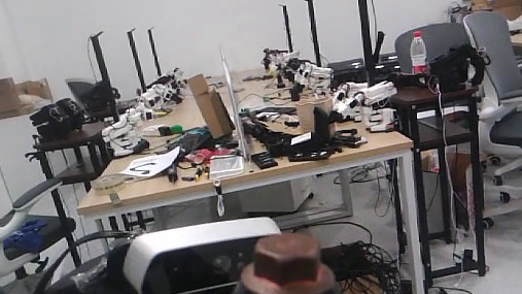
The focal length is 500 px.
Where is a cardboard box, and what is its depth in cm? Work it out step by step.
Location: (209, 102)
Opposite edges: (196, 76), (225, 134)
Span in pixels = √((225 − 196)² + (134 − 76)²) = 65 px
True span ≈ 27.5 cm
Distance from the camera = focal length × true span ÷ span in pixels = 500 × 27.5 ÷ 65 = 211.5 cm
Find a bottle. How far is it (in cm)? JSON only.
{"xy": [417, 47], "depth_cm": 220.2}
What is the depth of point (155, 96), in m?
3.048
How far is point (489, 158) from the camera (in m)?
3.278
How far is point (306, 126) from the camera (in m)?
2.089
